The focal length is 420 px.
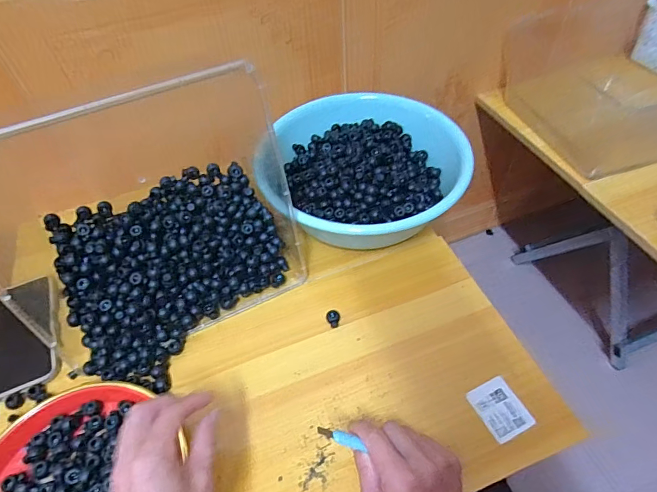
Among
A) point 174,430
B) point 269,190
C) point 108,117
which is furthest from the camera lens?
point 108,117

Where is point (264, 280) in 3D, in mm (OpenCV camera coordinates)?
(-85, 46, 557)

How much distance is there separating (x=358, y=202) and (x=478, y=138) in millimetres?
446

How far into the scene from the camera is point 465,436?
1.457ft

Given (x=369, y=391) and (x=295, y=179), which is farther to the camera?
(x=295, y=179)

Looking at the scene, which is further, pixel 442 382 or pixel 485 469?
pixel 442 382

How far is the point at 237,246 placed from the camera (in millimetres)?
549

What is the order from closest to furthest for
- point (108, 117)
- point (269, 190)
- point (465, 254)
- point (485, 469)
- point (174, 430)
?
point (174, 430)
point (485, 469)
point (269, 190)
point (108, 117)
point (465, 254)

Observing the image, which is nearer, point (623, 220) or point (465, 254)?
point (623, 220)

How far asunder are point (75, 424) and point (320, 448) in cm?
26.6

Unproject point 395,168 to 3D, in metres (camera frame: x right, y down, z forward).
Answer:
(0.094, -0.110, 0.595)

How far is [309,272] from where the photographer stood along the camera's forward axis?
585 mm

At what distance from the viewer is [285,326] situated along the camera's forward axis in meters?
0.541

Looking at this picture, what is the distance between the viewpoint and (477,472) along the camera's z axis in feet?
1.367

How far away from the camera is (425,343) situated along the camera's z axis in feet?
1.675

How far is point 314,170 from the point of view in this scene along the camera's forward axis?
0.613m

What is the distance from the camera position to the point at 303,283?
57.0cm

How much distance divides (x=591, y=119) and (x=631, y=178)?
0.112 m

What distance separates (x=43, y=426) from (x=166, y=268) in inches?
8.21

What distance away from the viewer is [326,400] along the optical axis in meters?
0.473

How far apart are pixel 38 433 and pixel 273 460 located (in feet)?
0.830

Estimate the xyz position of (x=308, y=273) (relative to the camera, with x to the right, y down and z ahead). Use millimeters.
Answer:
(-28, 38, 585)

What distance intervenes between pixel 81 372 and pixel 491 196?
0.957m
